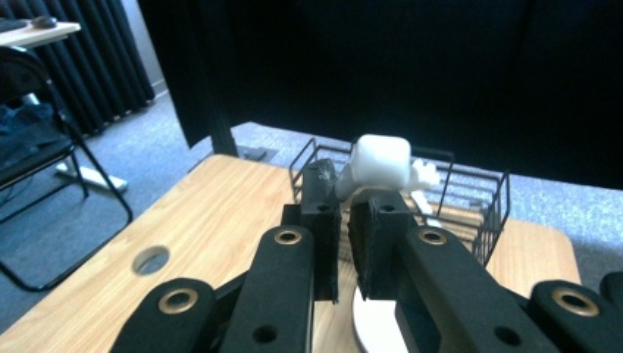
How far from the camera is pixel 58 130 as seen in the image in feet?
3.747

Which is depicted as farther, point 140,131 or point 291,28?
point 140,131

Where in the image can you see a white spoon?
(378, 162)

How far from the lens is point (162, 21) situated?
119.6 cm

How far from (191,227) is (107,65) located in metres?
2.061

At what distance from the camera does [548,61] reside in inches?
37.32

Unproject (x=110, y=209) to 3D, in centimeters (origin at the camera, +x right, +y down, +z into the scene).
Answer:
(-91.3, 14.7, 144.3)

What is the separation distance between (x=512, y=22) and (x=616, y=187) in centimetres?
69.1

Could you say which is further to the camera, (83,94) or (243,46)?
(83,94)

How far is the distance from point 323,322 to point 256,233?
0.167 meters

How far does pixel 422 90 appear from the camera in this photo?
115.2 cm

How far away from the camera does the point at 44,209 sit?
1.478 meters

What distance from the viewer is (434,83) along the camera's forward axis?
112.0 cm

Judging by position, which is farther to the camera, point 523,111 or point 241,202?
point 523,111

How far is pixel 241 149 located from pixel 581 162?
1480mm

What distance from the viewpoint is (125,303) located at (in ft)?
1.268

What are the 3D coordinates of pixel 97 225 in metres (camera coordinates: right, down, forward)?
(-0.925, 0.210, 1.370)

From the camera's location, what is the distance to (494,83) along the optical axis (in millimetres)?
1040
